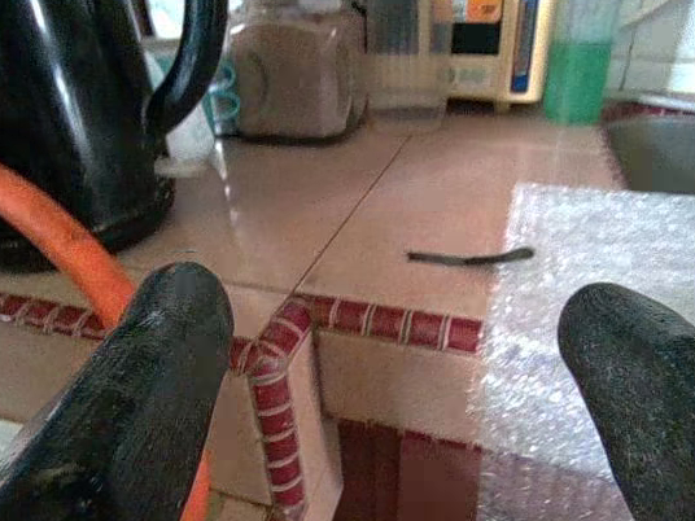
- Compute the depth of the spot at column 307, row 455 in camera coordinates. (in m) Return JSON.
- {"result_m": 0.288}
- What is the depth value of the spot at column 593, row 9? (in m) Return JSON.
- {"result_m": 0.485}
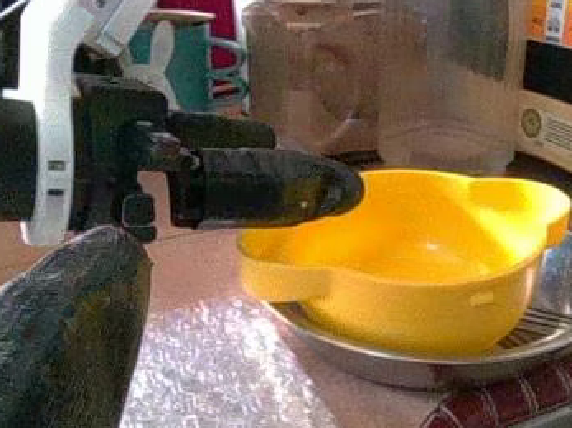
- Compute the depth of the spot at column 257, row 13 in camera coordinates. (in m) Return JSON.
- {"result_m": 0.486}
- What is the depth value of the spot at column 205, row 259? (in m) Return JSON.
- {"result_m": 0.368}
